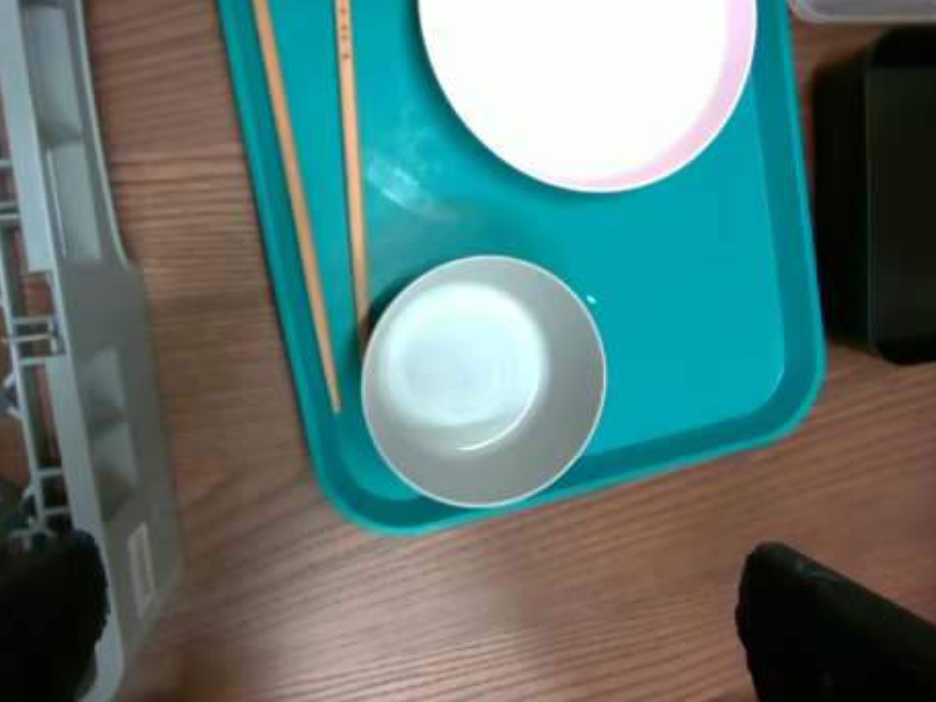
### Determine whether the small cup @ (485, 364) is positioned to the right of the gripper in the frame.
yep

### Tell me the sideways offset of the white bowl @ (590, 54) relative to the end effector. Use m. Reply in plain English.
Estimate: 0.088 m right.

### If the hand keeps moving straight where it points, how far until the fingertips are level with the small cup @ (485, 364)? Use m. Reply in plain English.
0.245 m.

### Q: Based on the wrist camera image, which vertical direction must the end effector shift to point directly at the white bowl @ (590, 54)? Reply in plain English.
Looks like up.

### What's the forward offset of the white bowl @ (590, 54) from the fingertips along the tool axis? Use m. Reply in plain English.
Approx. 0.316 m.

